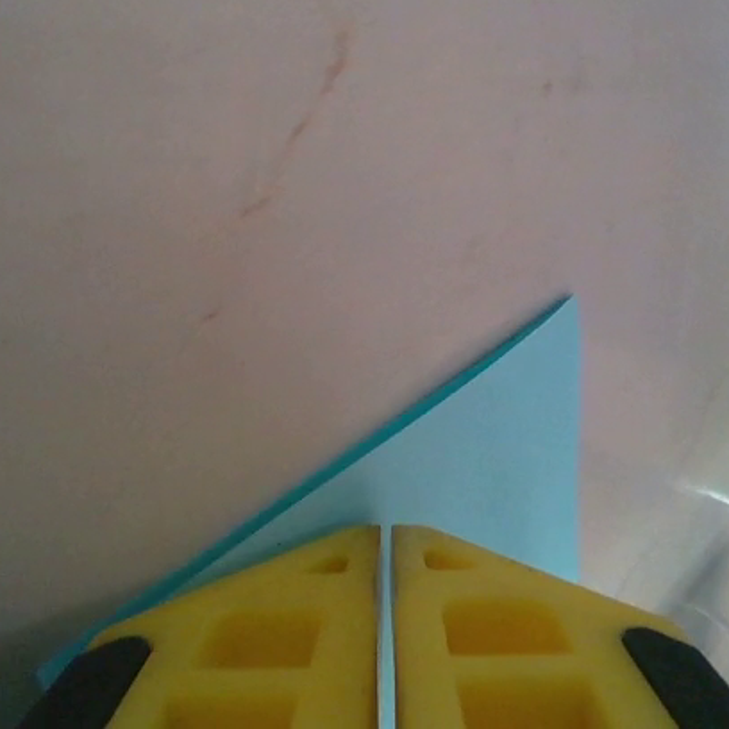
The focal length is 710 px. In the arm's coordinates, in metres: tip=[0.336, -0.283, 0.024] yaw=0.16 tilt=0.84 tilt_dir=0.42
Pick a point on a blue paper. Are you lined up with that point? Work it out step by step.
Blue paper: at (474, 461)
Going straight down, the gripper lands at: (356, 544)
Error right in the image ≈ 0.027 m
Error up in the image ≈ 0.002 m
Image right, in the arm's axes = (cos(yaw), sin(yaw)) = (cos(0.16), sin(0.16)) = (0.987, 0.159)
Image up, in the arm's axes = (-sin(yaw), cos(yaw)) = (-0.159, 0.987)
Move = error right × image right + error up × image up = 0.027 × (0.987, 0.159) + 0.002 × (-0.159, 0.987) = (0.026, 0.006) m
Target = tip + move = (0.336, -0.283) + (0.026, 0.006) = (0.362, -0.277) m
Length of the move = √(0.026² + 0.006²) = 0.027 m
Lined up (within 0.02 m)? 0.027 ≥ 0.02, so no
